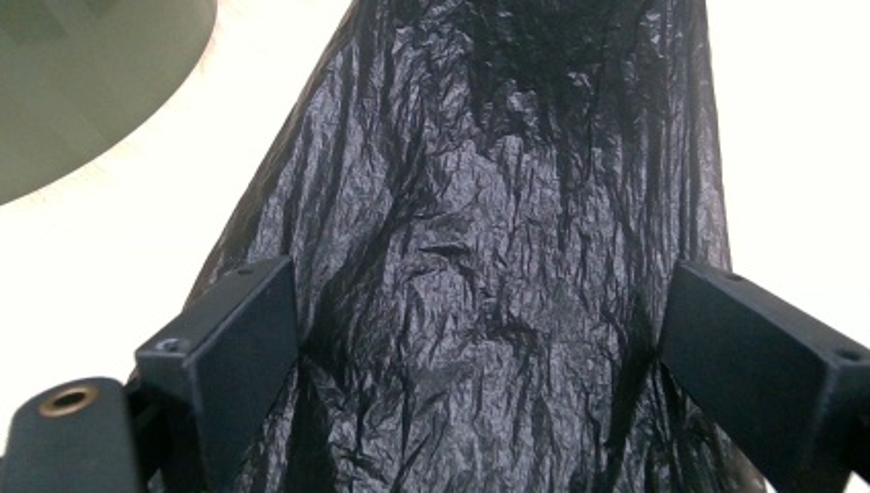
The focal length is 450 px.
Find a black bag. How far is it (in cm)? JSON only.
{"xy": [483, 257], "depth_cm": 9.7}
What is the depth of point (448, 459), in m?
0.079
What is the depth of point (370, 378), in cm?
8.7
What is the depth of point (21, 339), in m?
0.102
